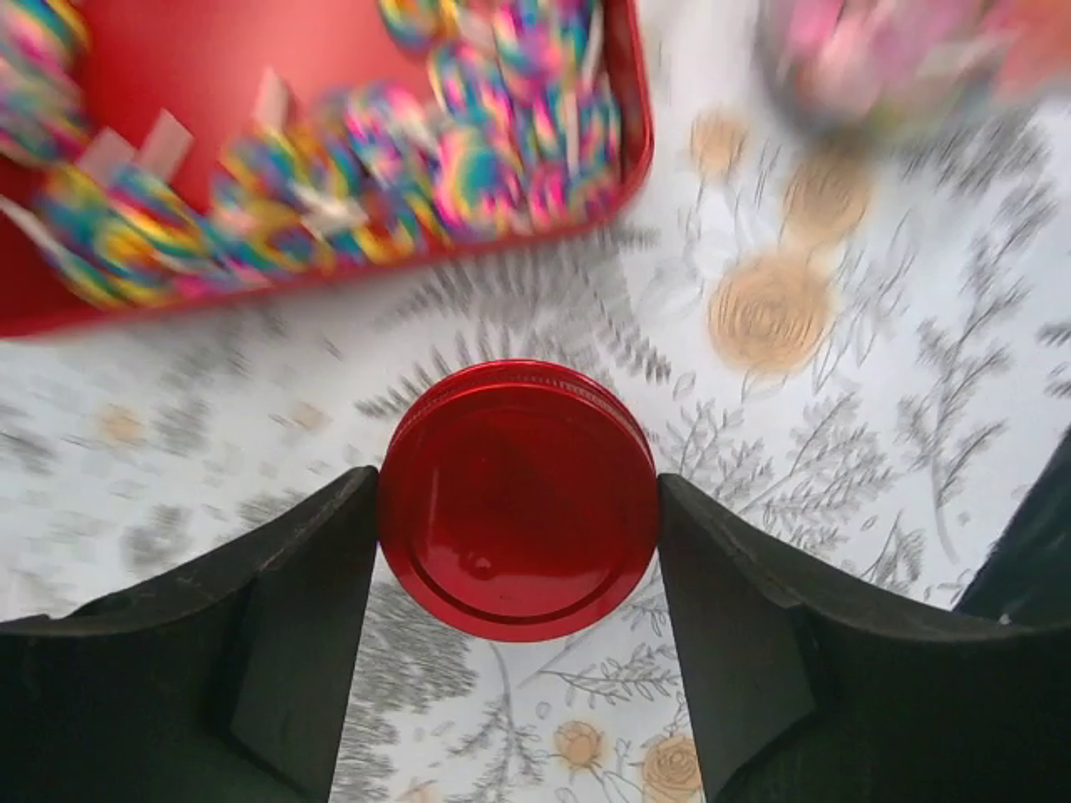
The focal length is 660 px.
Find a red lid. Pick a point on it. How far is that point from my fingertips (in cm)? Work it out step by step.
Where the fingertips would meet: pixel (516, 487), depth ≈ 14.9 cm
Red lid: pixel (519, 494), depth ≈ 14.1 cm
Ahead = object depth − fingertip depth = 14.1 − 14.9 = -0.8 cm
Right of the fingertips ≈ 0.1 cm
Down from the fingertips ≈ 0.1 cm
Total distance = √(ahead² + right² + down²) = √((-0.8)² + 0.1² + 0.1²) = 0.8 cm
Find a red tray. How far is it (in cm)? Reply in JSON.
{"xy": [191, 59], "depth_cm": 19.8}
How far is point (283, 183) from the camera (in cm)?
18.5
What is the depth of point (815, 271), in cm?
21.3
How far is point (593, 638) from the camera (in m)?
0.241
